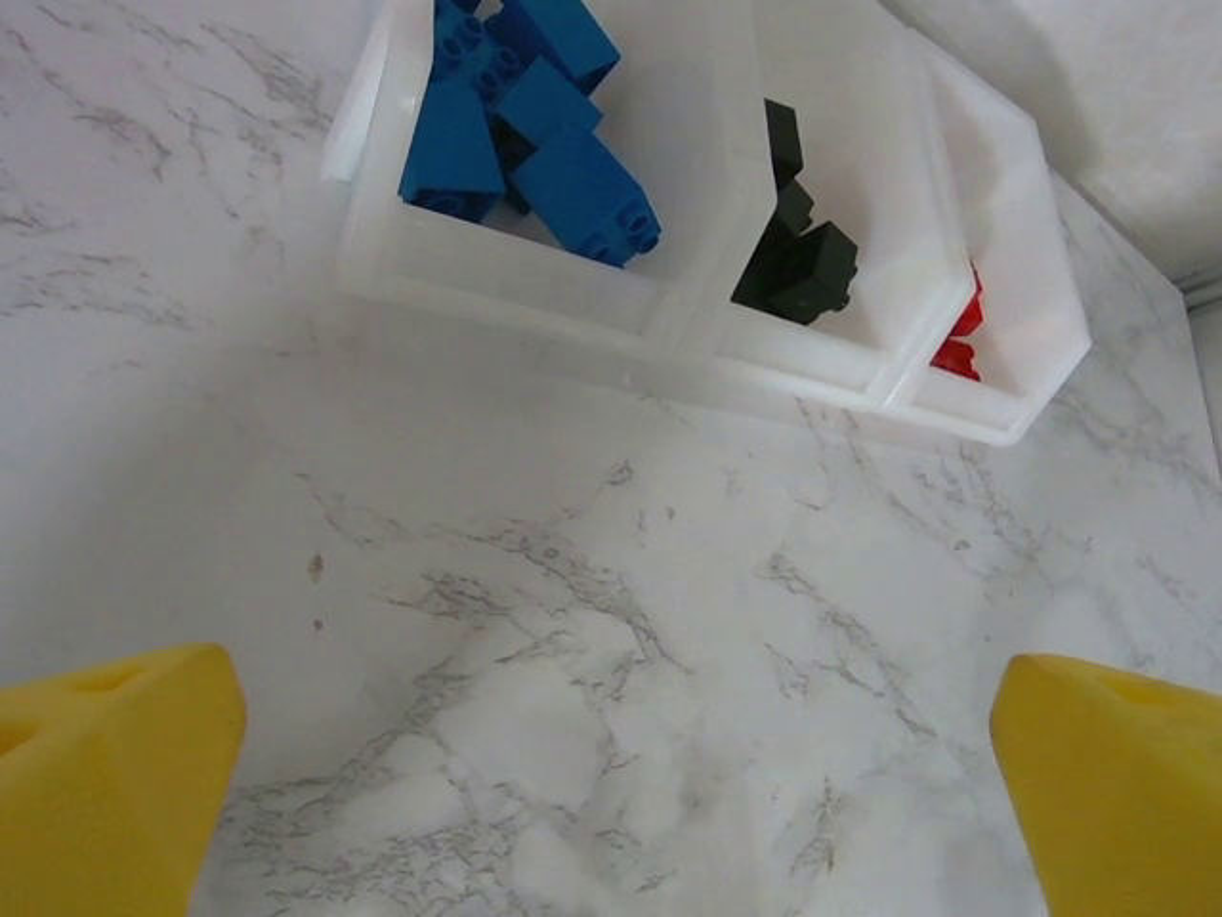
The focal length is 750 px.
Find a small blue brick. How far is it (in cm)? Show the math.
Position in the image: (575, 182)
Edge pixels: (542, 148), (635, 255)
Size in pixels = sqrt((635 - 542)^2 + (255 - 148)^2) = 142 px
Real size ≈ 4.7 cm
Depth = focal length * real size / size in pixels = 750 * 4.7 / 142 = 24.8 cm
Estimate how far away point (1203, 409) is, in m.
0.696
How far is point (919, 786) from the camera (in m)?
0.333
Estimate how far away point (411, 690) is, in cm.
22.0
